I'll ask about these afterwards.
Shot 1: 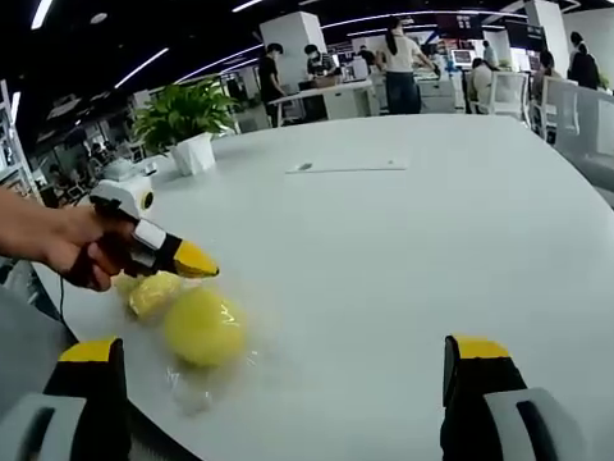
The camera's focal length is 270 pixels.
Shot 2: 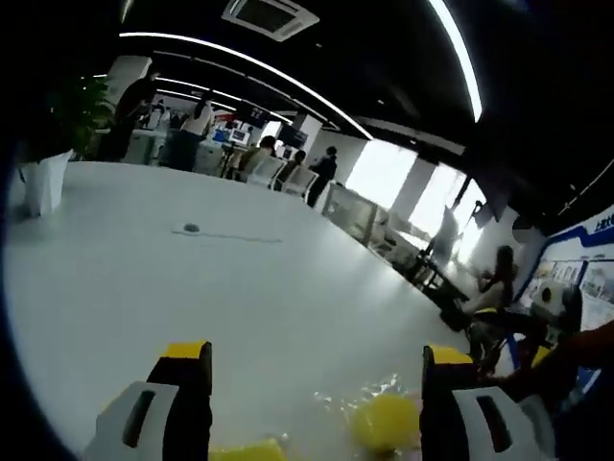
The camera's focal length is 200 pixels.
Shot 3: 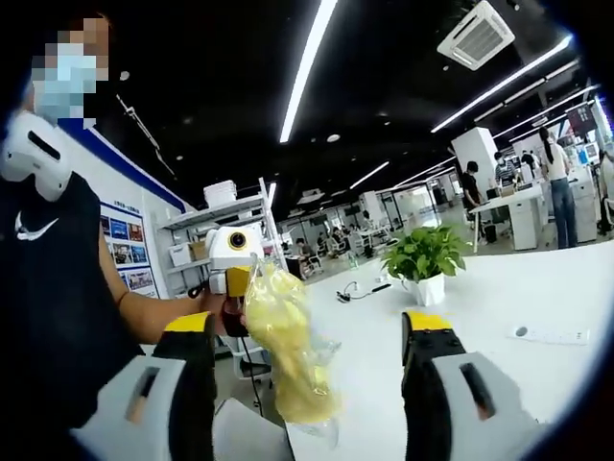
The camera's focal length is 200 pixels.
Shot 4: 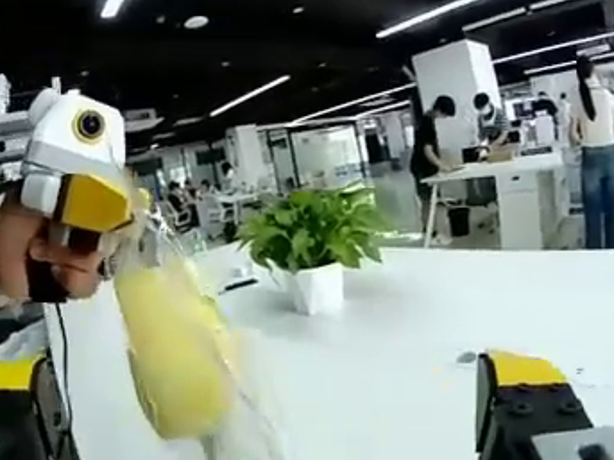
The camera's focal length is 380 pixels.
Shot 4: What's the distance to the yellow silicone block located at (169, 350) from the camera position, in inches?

About 4.6 inches.

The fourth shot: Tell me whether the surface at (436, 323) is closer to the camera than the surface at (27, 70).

Yep.

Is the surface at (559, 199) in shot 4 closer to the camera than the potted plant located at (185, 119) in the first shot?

Nope.

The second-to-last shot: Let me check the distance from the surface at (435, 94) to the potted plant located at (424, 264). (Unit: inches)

About 127.1 inches.

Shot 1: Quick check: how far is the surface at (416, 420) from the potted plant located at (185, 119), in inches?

About 35.9 inches.

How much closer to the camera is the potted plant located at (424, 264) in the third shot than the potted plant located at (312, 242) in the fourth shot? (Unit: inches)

10.2 inches.

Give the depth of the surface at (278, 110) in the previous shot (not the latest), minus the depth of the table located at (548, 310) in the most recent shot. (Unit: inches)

63.8 inches.

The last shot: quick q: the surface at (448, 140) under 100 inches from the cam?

Nope.

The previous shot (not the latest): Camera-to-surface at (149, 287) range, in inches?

About 60.4 inches.

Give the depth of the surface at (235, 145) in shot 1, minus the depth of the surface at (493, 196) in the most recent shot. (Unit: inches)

-110.0 inches.

